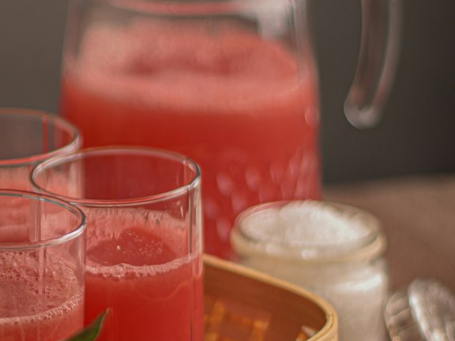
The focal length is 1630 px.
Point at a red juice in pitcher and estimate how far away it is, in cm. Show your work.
Position in the image: (202, 109)
Opposite edges: (78, 52), (318, 163)
Span in the image = √((318 - 78)² + (163 - 52)²) = 264 px
Actual span ≈ 13.5 cm
Distance = focal length · actual span / span in the image = 1630 · 13.5 / 264 = 83.4 cm
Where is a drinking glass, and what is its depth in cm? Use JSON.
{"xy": [138, 270], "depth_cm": 61.6}
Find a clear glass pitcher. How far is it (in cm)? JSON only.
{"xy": [211, 4], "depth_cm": 82.3}
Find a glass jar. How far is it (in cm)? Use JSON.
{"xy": [334, 277], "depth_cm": 73.6}
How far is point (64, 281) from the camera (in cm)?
59.1
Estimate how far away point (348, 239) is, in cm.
75.0
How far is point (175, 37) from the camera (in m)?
0.839
